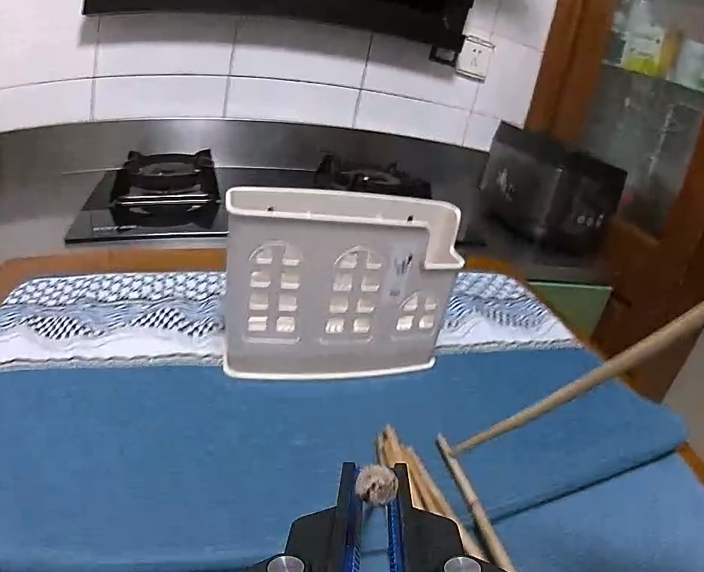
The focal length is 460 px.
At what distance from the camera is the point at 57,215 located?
0.805 metres

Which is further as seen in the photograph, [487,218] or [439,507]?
[487,218]

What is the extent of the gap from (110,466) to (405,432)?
0.221 metres

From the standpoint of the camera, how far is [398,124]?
1187 mm

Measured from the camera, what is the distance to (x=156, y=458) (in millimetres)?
278

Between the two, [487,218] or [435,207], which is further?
[487,218]

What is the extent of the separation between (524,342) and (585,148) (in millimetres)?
906

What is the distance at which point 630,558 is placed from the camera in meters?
0.255

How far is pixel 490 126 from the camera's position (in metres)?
1.262

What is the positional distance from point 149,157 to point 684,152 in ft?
3.837

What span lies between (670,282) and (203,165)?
1.022 metres

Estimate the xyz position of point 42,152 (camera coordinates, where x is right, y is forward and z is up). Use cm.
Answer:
(-73.6, 89.5, 35.1)

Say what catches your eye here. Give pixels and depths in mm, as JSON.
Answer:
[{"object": "blue mat", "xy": [133, 445], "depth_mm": 283}, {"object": "wooden cabinet", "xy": [665, 65], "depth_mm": 867}, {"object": "patterned cloth", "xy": [111, 318], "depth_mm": 413}, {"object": "white perforated utensil holder", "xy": [336, 284], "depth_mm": 350}]

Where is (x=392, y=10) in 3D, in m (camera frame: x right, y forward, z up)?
(0.086, 0.971, 0.671)

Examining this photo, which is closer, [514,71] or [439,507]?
[439,507]

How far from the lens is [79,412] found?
0.299 metres

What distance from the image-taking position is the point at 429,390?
39.4cm

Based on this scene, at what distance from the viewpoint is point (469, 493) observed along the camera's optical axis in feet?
0.934
